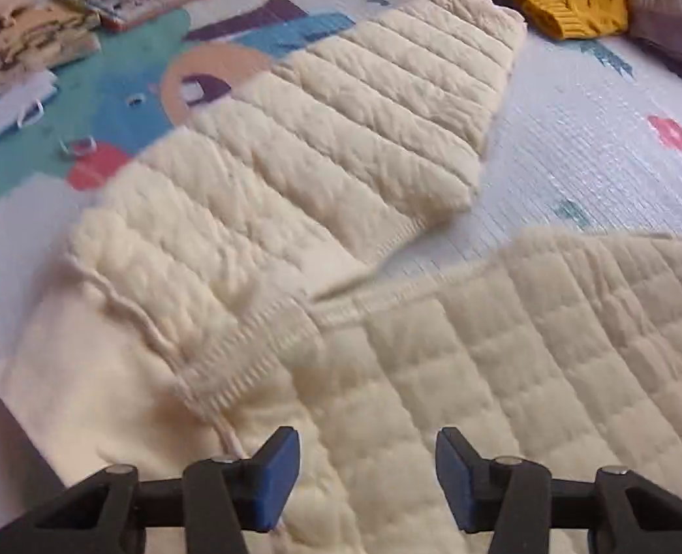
The z-distance from the camera to the surface at (652, 453) is 0.185 meters.
Looking through the camera, the surface at (17, 438) is about 0.198 meters away.
The range from the camera to the surface at (621, 0) is 0.468 meters.
From where the picture was taken, the surface at (149, 191) is about 0.258 meters away.
The z-distance from the camera to the surface at (51, 444) is 0.164 meters.
Straight-line distance, the surface at (36, 395) to the surface at (51, 444): 0.035 meters.
